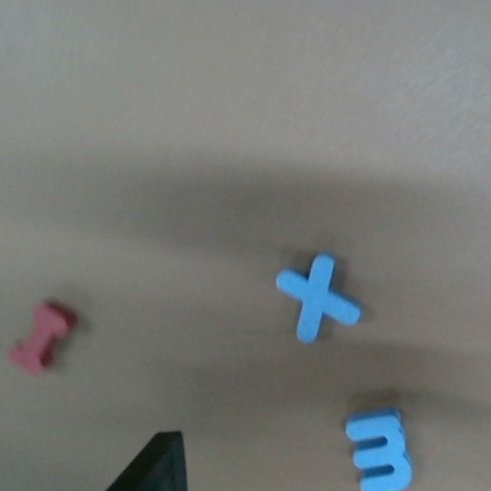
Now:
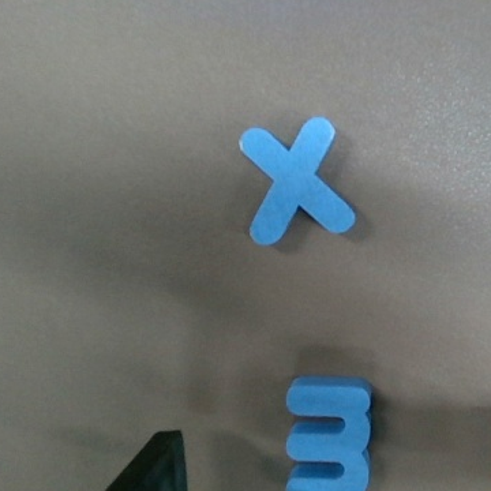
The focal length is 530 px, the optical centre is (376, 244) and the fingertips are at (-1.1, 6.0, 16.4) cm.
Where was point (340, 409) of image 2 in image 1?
[382, 431]
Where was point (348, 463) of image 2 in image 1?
[396, 463]
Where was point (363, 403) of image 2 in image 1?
[396, 424]
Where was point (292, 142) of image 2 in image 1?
[309, 274]
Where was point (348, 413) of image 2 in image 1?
[388, 432]
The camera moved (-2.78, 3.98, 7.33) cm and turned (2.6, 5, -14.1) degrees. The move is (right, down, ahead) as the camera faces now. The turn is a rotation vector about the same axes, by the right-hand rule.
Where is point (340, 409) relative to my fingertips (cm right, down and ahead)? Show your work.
Match in image 1: (382, 431)
Lens distortion: small
With the camera's turn undone = (382, 431) rotated by (-2.6, -5, 14.1) degrees = (286, 450)
Shift in x = 286 - 340 = -54 px
Pixels from centre = 286 - 376 = -90 px
Depth = (focal length · move right - pixels from centre · move ahead) / shift = (530 · (-2.78) - (-90) · 7.33) / (-54) = (-1473.4 - (-659.7)) / (-54) = -813.7 / (-54) = 15.1 cm
Right of the camera = (x - centre x) · depth / focal length = (340 - 376) · 15.1 / 530 = -1.0 cm
Down from the camera = (y - centre y) · depth / focal length = (409 - 244) · 15.1 / 530 = 4.7 cm
From the fingertips = (right, down, depth) - fingertips = (-1.0, 4.7, 15.1) - (-1.1, 6.0, 16.4) = (0.1, -1.3, -1.3) cm
Is that point where the fingertips would close? maybe
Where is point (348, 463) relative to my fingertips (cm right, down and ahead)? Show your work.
Match in image 1: (396, 463)
Lens distortion: small
With the camera's turn undone = (396, 463) rotated by (-2.6, -5, 14.1) degrees = (292, 485)
Shift in x = 292 - 348 = -56 px
Pixels from centre = 292 - 376 = -84 px
Depth = (focal length · move right - pixels from centre · move ahead) / shift = (530 · (-2.78) - (-84) · 7.33) / (-56) = (-1473.4 - (-615.72)) / (-56) = -857.68 / (-56) = 15.3 cm
Right of the camera = (x - centre x) · depth / focal length = (348 - 376) · 15.3 / 530 = -0.8 cm
Down from the camera = (y - centre y) · depth / focal length = (463 - 244) · 15.3 / 530 = 6.3 cm
From the fingertips = (right, down, depth) - fingertips = (-0.8, 6.3, 15.3) - (-1.1, 6.0, 16.4) = (0.3, 0.3, -1.1) cm
Is that point where the fingertips would close? yes
